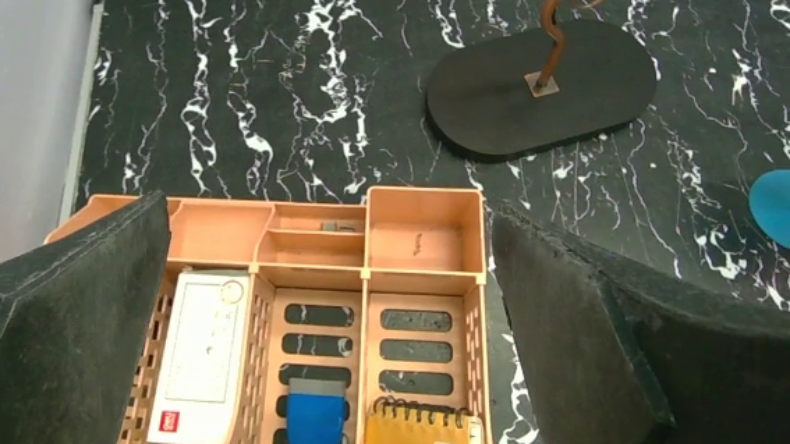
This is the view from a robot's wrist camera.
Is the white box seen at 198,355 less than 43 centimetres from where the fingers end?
Yes
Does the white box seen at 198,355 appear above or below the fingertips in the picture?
Below
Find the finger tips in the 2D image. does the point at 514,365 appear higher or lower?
Lower
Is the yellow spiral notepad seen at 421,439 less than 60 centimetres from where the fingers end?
Yes
